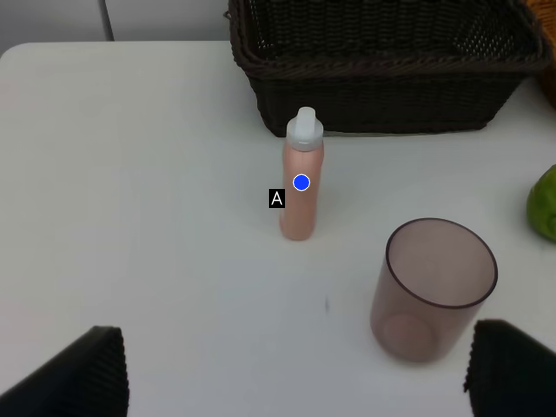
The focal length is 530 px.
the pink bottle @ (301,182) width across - 3cm
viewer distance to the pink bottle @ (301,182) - 41cm
